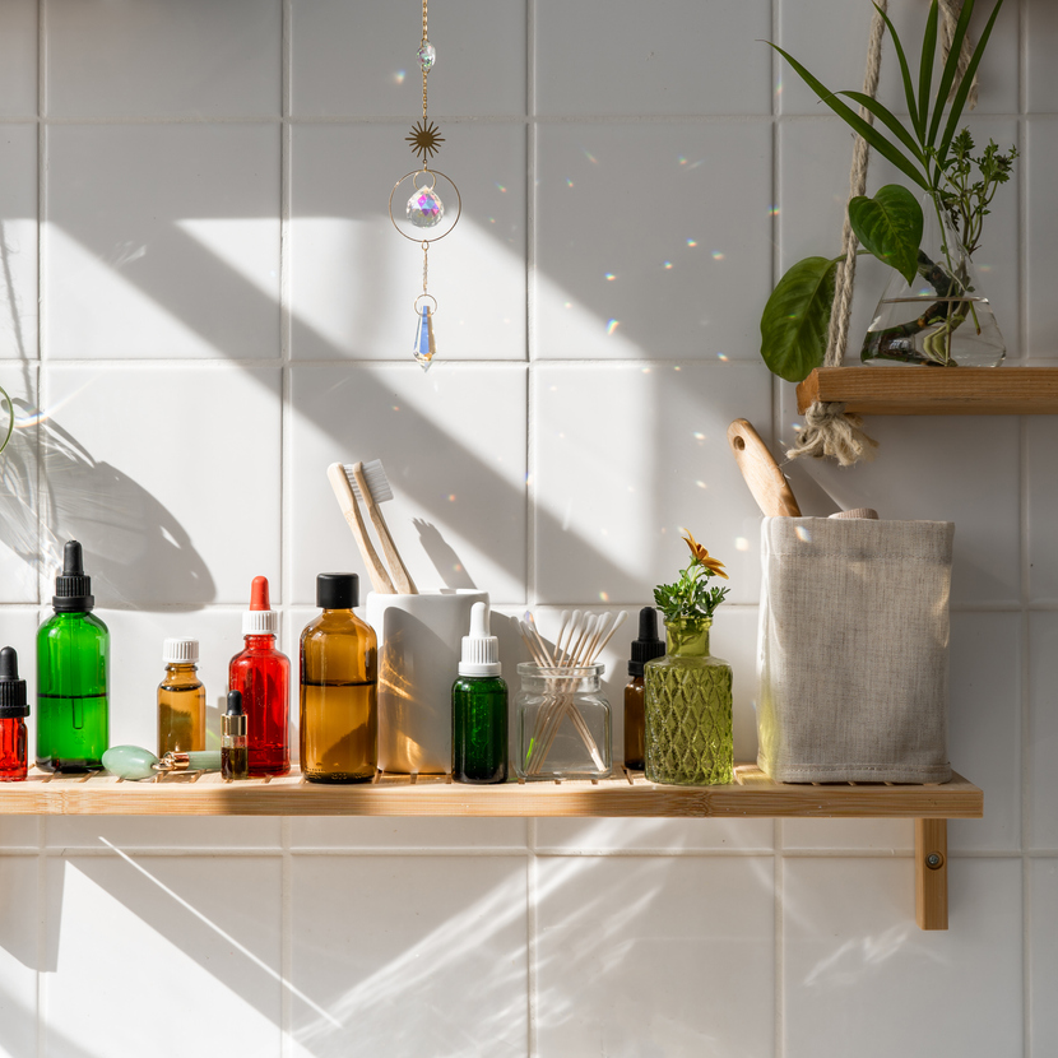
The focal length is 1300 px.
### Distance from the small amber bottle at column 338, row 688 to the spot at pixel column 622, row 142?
Looks like 39.5 cm.

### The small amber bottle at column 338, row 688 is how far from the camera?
76.4 cm or so.

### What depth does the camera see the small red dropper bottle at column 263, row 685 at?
Depth: 78.9 cm.

